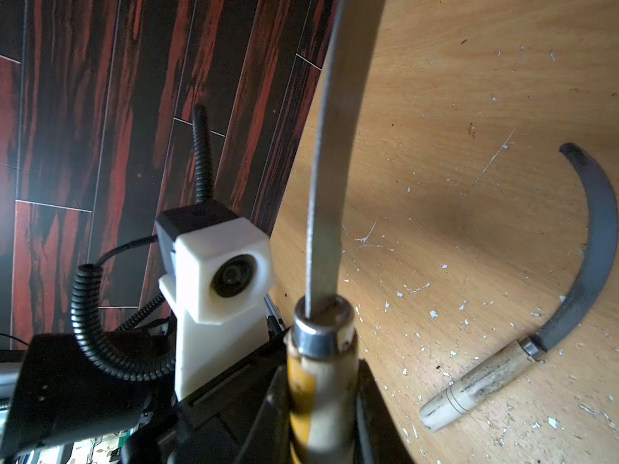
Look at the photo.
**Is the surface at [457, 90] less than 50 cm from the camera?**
Yes

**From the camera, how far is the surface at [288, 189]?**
65.2 cm

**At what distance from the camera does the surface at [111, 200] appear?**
57.9 cm

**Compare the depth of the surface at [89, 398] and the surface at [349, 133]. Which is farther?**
The surface at [89, 398]

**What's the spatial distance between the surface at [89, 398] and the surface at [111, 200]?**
56.7 cm

